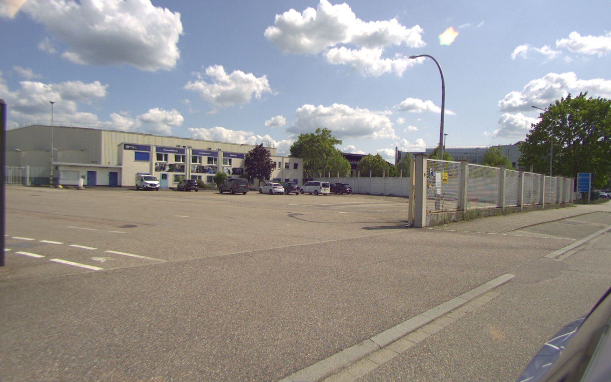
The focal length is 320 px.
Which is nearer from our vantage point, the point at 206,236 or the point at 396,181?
the point at 206,236

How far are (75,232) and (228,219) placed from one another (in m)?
5.03

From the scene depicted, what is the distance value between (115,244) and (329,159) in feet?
206

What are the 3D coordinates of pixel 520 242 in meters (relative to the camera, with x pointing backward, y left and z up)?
(-8.73, -6.06, -1.47)

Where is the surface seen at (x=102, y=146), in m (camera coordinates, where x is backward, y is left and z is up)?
(-54.32, 34.22, 6.67)

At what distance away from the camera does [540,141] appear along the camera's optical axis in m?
40.0

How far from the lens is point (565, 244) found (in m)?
8.74

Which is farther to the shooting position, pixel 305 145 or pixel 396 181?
pixel 305 145

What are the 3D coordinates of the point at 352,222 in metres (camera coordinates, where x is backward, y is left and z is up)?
(-12.21, -1.97, -1.28)

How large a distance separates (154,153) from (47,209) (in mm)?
34874

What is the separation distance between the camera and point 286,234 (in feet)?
29.5

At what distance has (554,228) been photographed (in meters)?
12.0

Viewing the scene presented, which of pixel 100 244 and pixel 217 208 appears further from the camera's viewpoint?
pixel 217 208

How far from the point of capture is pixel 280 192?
40358mm

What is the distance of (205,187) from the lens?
49.1 meters

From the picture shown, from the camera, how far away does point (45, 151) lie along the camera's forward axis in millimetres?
59300

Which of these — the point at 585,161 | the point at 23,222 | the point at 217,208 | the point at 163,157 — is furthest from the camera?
the point at 163,157

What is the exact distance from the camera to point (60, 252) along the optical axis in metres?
5.97

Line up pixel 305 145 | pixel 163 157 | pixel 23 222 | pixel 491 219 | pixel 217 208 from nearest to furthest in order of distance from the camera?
pixel 23 222, pixel 491 219, pixel 217 208, pixel 163 157, pixel 305 145

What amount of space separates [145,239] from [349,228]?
596 cm

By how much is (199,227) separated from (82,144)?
58.6 metres

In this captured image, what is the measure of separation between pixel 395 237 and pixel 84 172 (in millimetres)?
47017

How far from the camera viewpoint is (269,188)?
1582 inches
